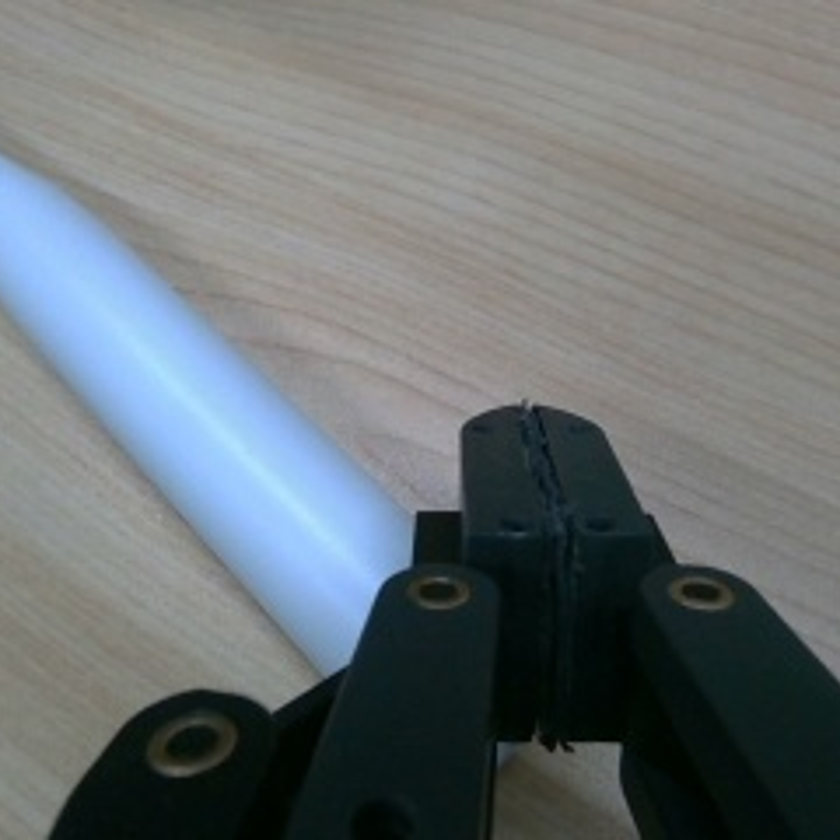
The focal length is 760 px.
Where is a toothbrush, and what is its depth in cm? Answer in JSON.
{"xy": [285, 505], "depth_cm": 10.1}
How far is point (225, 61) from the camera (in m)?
0.182
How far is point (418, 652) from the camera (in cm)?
6.1
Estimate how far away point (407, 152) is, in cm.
16.6
